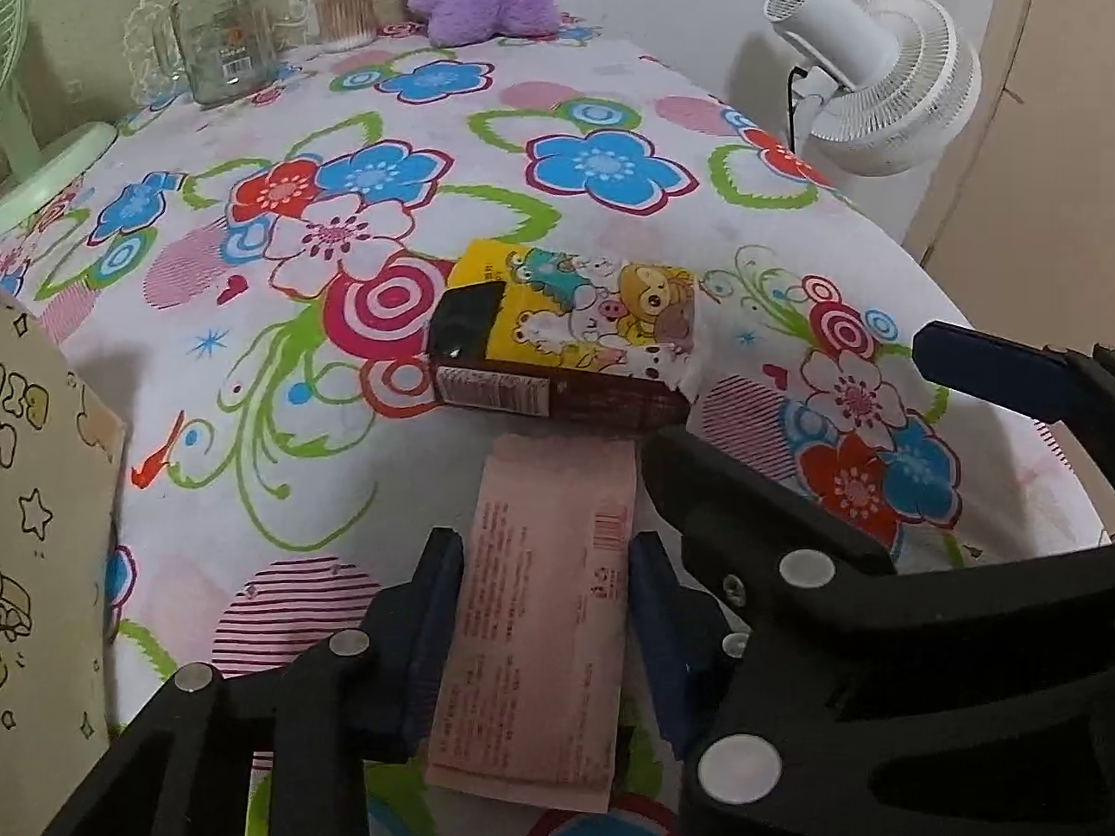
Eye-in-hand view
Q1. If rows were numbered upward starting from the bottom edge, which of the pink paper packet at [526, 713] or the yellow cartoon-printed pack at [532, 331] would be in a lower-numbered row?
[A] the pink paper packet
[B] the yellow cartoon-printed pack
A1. A

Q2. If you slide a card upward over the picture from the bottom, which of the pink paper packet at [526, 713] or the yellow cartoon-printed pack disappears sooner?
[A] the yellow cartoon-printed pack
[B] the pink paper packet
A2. B

